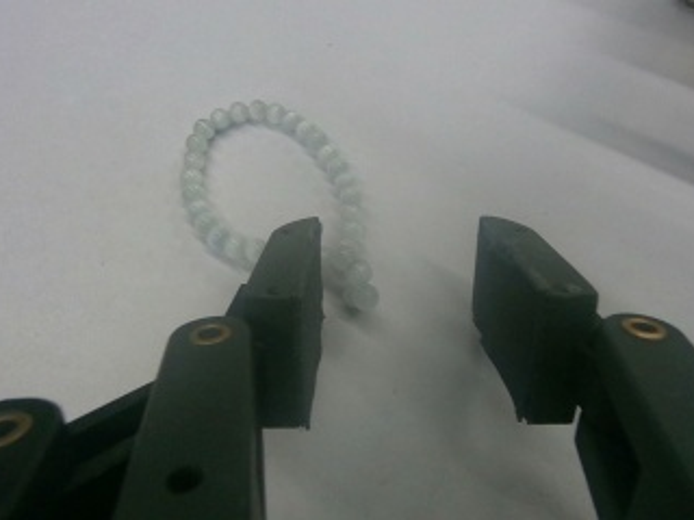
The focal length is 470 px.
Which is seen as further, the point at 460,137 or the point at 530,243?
the point at 460,137

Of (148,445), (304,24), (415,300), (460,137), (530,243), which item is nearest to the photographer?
(148,445)

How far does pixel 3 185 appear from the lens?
0.135 meters

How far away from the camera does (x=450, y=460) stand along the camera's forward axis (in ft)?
0.311

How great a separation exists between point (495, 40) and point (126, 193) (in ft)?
0.418

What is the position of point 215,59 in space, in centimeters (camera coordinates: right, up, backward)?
(-4.3, 6.7, -15.7)

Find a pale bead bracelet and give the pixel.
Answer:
[265, 183]

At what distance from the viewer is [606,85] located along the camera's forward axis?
14.6cm

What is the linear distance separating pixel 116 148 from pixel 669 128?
16.3 centimetres

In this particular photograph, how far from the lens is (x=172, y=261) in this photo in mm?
120

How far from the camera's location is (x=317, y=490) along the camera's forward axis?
0.093 m

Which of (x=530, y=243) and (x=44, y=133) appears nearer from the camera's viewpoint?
(x=530, y=243)

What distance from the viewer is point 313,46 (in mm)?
159

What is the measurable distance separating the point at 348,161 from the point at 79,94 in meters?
0.090

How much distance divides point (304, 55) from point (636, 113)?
0.106 meters

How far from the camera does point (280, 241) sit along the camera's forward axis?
0.089 m

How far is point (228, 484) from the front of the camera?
47 mm

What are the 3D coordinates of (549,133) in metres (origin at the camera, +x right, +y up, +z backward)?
(0.060, 0.038, -0.136)
